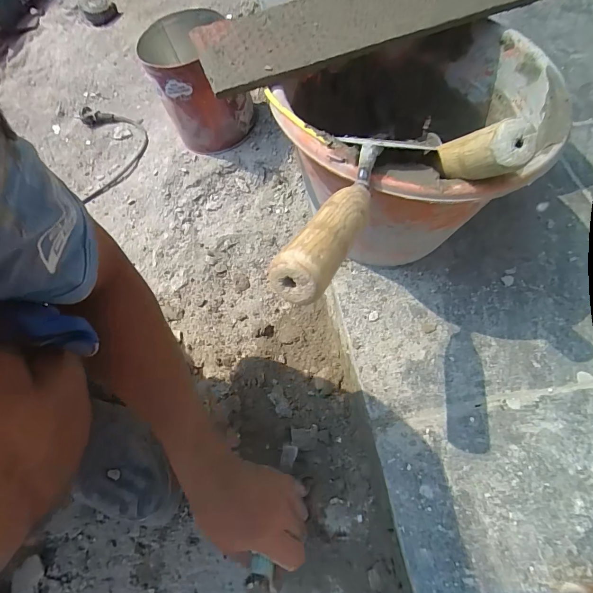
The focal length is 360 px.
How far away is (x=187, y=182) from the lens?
2.095 ft

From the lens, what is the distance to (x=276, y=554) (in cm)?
31.9

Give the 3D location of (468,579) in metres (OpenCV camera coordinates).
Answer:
(0.158, 0.260, 0.334)

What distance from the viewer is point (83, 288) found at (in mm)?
252

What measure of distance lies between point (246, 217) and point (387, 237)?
0.284m

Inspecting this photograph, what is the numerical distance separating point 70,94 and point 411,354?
957 millimetres

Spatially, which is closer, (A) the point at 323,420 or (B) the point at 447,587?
(B) the point at 447,587

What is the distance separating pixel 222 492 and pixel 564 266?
19.70 inches

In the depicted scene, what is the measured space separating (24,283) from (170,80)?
45.6cm

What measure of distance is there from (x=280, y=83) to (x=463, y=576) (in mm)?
494

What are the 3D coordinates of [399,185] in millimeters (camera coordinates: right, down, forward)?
(83, -89, 293)

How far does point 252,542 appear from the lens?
32.0 cm

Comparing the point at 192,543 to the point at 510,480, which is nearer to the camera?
the point at 510,480

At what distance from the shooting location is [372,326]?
445mm

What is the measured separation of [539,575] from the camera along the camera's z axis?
33.5cm

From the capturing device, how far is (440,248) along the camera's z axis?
48.8 centimetres

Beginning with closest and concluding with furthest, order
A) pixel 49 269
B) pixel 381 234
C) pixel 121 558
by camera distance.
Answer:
pixel 49 269, pixel 381 234, pixel 121 558

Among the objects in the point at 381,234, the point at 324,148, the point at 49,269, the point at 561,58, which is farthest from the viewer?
the point at 561,58

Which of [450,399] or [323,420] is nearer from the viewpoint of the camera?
[450,399]

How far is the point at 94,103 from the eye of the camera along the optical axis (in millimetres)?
816

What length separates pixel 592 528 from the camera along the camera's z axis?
1.150 ft

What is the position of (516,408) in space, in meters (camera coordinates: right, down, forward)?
(0.243, 0.124, 0.402)

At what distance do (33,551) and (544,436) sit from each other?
613mm
